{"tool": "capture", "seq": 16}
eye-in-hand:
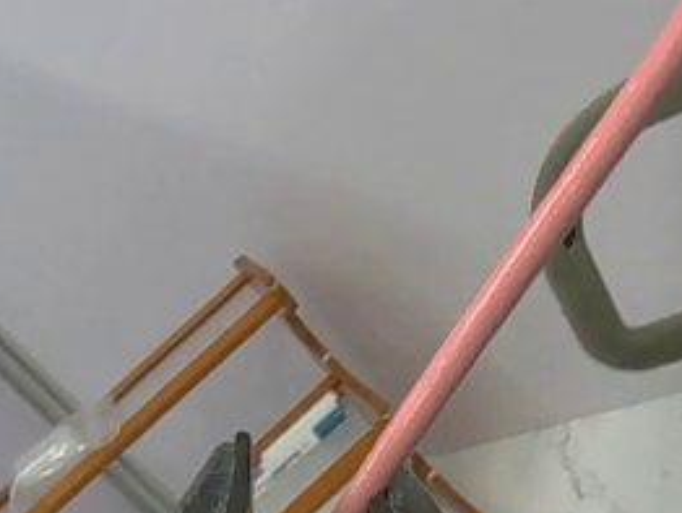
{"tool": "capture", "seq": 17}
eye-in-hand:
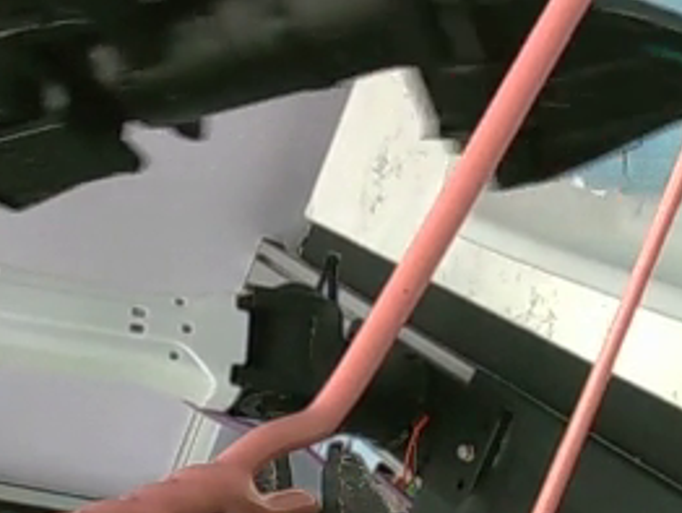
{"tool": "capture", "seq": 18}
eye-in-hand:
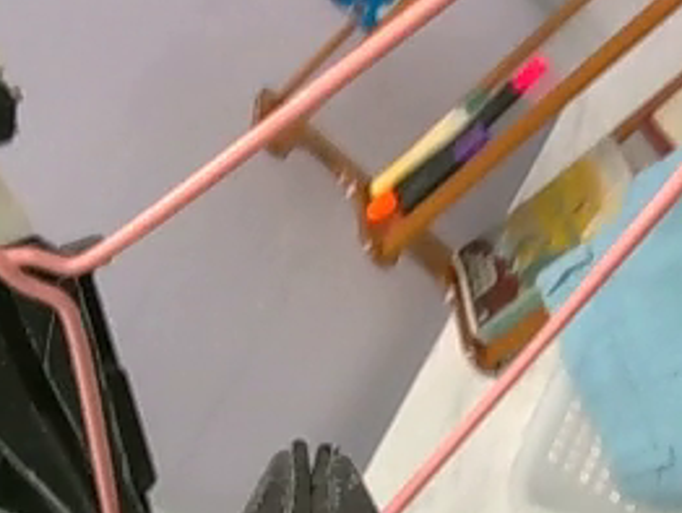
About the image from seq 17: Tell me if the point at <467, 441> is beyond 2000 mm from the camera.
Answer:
No
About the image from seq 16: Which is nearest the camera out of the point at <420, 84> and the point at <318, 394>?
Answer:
The point at <420, 84>
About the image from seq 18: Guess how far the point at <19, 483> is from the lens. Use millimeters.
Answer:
322 mm
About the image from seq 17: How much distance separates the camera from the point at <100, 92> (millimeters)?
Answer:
353 mm
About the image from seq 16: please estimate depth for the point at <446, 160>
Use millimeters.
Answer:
814 mm
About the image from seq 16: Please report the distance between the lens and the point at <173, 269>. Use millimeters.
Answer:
973 mm
